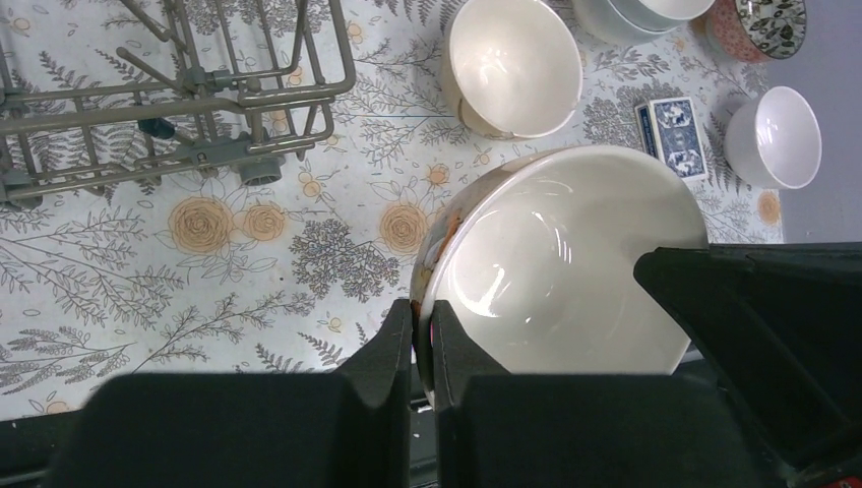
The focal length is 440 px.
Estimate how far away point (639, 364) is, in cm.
18.0
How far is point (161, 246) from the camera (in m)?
0.290
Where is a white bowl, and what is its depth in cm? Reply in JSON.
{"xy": [774, 142], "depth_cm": 49.1}
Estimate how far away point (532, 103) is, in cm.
37.9
